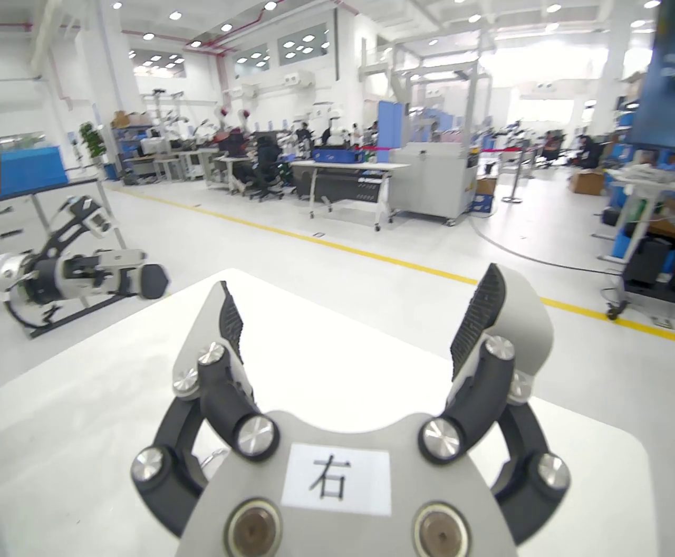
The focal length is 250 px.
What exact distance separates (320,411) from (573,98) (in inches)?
286.51

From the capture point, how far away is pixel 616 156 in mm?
3915

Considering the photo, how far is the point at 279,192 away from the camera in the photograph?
182.42 inches

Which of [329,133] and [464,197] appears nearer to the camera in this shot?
[464,197]

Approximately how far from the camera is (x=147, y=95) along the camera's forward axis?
15.200 feet

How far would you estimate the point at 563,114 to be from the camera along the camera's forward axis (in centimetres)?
496.6

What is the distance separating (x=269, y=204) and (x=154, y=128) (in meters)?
3.149

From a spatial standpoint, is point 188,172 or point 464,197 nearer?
point 464,197

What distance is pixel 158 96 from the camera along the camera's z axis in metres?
4.791

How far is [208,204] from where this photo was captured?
419.7cm

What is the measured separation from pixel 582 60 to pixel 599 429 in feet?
23.578

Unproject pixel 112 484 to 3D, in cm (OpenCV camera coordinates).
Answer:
(-32.3, 30.5, 29.1)

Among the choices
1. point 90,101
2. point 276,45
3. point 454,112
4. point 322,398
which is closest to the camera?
point 322,398

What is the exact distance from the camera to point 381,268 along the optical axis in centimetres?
218.6

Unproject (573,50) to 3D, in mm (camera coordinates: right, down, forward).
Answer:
(4360, -4084, 4466)

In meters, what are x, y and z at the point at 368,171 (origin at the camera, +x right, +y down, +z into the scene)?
(0.280, -1.093, 3.037)

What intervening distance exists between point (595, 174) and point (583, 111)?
2.012 metres

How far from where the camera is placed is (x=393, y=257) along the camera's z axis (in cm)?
237.3

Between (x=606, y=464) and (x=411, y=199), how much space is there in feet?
10.221

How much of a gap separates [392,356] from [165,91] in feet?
22.592

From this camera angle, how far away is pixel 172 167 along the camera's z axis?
5.193 metres

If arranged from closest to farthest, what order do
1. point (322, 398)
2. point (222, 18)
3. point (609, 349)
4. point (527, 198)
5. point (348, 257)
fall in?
1. point (322, 398)
2. point (609, 349)
3. point (348, 257)
4. point (527, 198)
5. point (222, 18)

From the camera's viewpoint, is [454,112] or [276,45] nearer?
[454,112]
